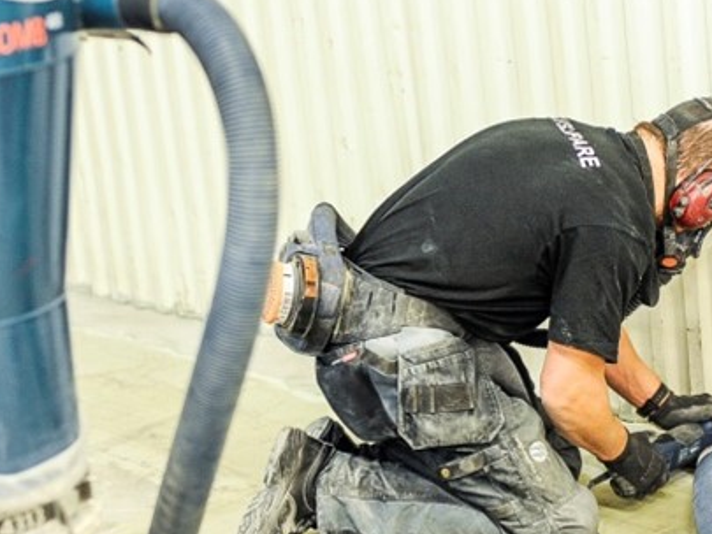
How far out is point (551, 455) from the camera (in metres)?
3.69

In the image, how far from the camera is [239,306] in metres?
2.16

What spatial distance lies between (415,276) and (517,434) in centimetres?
41

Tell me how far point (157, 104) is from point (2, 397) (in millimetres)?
3508

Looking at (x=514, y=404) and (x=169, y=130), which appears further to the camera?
(x=169, y=130)

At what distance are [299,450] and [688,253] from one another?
98 cm

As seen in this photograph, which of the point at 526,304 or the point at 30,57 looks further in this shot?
the point at 526,304

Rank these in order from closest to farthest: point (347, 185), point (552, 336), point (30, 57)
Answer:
point (30, 57)
point (552, 336)
point (347, 185)

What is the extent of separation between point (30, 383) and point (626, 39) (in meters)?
2.31

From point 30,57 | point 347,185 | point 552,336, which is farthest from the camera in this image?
point 347,185

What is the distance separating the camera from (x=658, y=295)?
385 centimetres

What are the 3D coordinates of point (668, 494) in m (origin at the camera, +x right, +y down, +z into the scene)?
(0.74, 0.54, 3.97)

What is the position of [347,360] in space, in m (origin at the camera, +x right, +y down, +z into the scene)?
(-0.02, 0.21, 3.69)

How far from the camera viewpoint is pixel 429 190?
373cm

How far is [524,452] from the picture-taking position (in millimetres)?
3657

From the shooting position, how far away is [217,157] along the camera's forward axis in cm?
541

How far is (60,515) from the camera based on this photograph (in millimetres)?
2214

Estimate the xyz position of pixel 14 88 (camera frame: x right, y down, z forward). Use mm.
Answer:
(-417, -218, 2091)

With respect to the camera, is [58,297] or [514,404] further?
[514,404]

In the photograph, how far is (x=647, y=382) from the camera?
4.06 meters

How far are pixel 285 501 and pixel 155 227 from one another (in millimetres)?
2161

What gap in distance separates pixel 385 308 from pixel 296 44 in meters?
1.52

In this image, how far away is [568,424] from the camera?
358 cm
